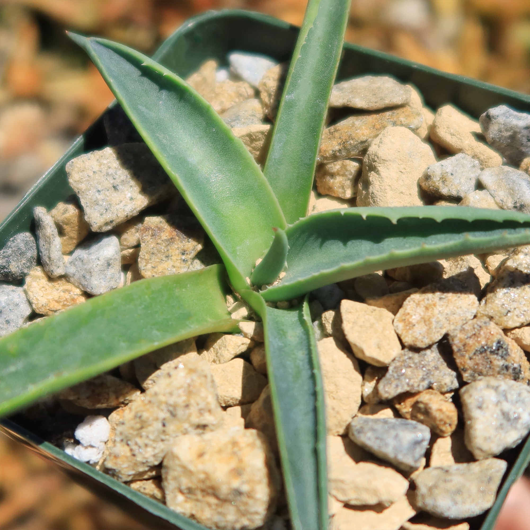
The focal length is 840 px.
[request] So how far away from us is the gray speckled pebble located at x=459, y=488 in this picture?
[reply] 0.122 m.
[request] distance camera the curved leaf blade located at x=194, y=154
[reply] 0.143 m.
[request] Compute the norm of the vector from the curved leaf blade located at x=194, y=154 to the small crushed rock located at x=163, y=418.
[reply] 0.045 m.
